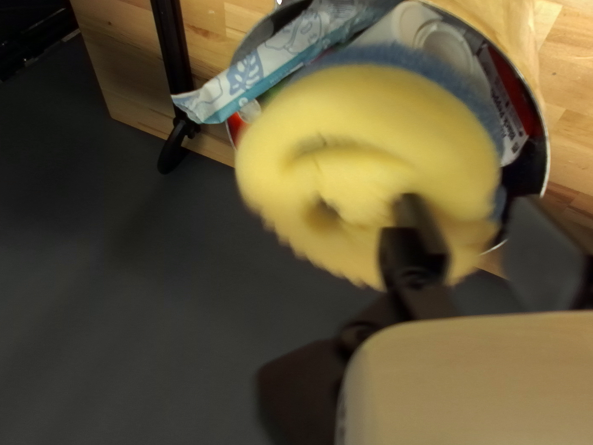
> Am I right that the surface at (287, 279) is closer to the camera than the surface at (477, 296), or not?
No
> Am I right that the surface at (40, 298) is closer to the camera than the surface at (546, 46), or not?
No
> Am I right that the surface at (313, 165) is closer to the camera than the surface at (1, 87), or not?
Yes
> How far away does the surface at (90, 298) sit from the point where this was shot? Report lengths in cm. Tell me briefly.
Roughly 49.0 cm.
